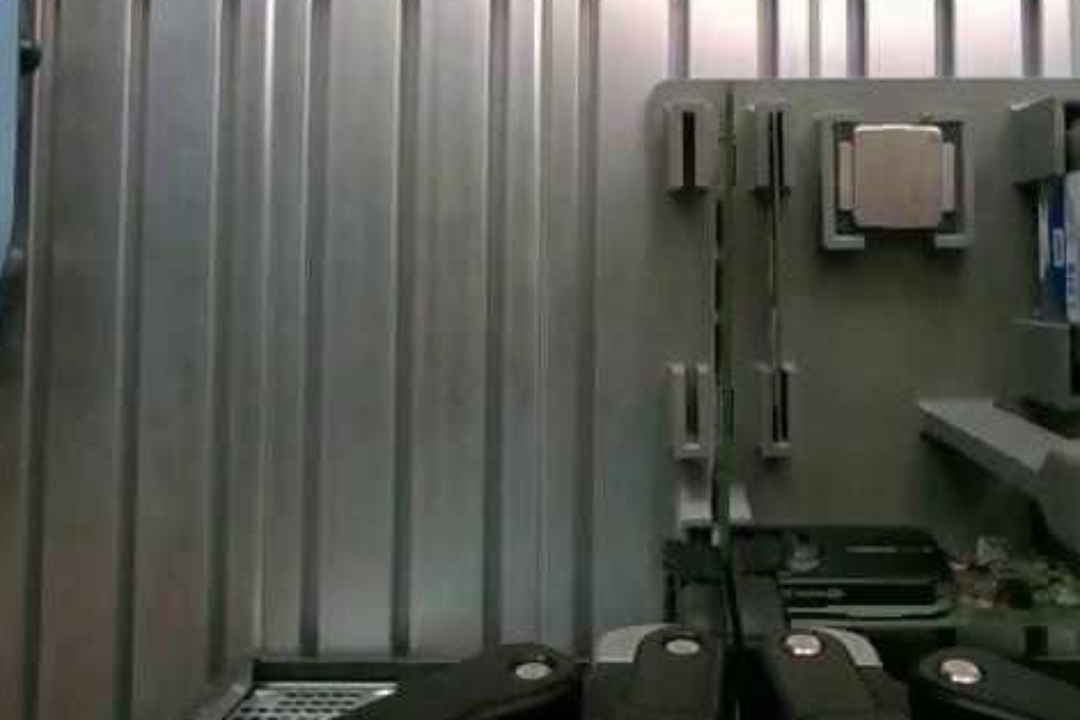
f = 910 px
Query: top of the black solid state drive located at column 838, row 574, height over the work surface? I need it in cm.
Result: 8.2
